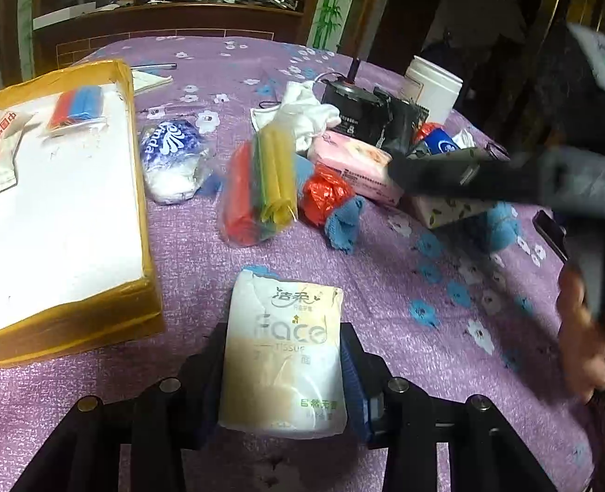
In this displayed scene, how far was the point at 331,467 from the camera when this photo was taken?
0.09 metres

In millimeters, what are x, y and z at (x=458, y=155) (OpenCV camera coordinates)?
(67, -38, 105)

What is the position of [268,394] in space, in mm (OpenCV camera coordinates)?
(-11, 51, 88)

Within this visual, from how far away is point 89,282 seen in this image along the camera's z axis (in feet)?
0.38

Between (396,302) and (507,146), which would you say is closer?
(396,302)

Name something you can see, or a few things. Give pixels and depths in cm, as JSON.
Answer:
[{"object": "tray", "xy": [41, 324], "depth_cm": 6.5}]

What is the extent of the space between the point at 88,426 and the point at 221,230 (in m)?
0.13

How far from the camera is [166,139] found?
6.61 inches

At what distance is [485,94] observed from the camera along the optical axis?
250.1 centimetres

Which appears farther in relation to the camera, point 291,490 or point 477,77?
point 477,77

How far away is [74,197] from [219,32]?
1.13 metres

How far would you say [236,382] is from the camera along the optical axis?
0.293 feet

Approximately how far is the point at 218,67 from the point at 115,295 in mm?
432

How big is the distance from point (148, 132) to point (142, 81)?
0.20 metres

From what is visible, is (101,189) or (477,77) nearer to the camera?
(101,189)

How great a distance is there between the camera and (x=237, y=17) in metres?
0.86

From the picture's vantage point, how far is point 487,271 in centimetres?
20.9

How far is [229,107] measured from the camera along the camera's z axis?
269 mm
